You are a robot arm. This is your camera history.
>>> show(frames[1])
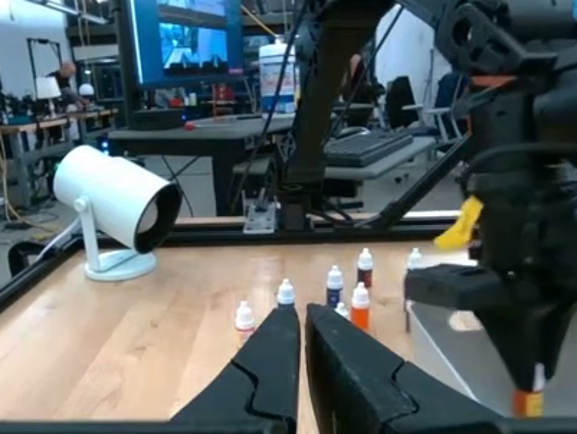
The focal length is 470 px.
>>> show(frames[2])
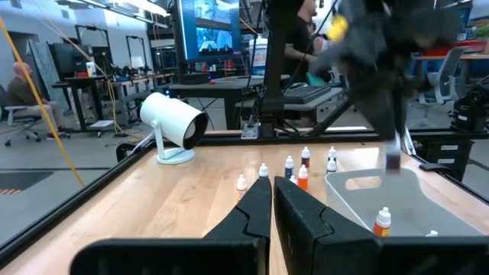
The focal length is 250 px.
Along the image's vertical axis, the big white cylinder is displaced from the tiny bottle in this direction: up.
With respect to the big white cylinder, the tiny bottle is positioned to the right in the frame.
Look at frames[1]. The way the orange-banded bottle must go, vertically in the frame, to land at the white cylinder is up.
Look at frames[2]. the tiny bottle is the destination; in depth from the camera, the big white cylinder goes closer
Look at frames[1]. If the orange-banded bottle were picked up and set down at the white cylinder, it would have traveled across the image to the left.
